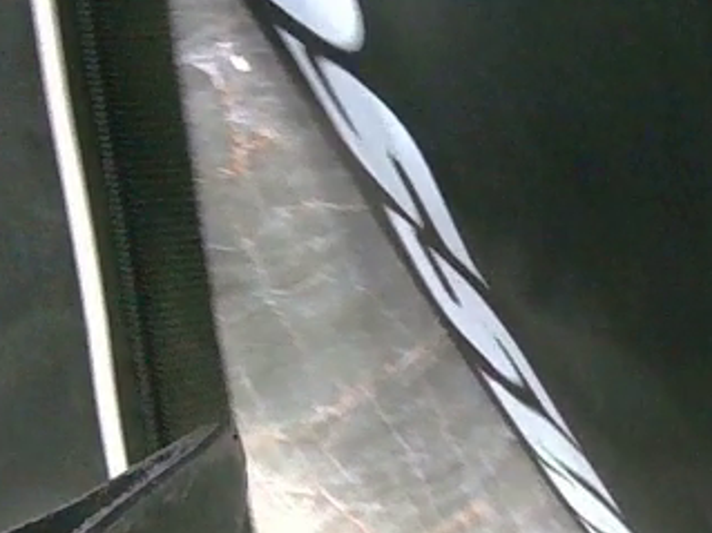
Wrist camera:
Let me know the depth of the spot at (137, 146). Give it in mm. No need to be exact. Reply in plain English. The camera is separated from the spot at (137, 146) by 228 mm.
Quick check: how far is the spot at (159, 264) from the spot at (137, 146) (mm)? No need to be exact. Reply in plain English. Straight-line distance, the spot at (159, 264) to the spot at (137, 146): 26 mm.
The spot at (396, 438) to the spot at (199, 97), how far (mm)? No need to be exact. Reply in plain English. A straight line from the spot at (396, 438) to the spot at (199, 97) would be 98 mm long.
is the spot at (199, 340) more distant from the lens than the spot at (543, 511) Nope.
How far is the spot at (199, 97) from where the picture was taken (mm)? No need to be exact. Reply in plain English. The spot at (199, 97) is at a depth of 238 mm.
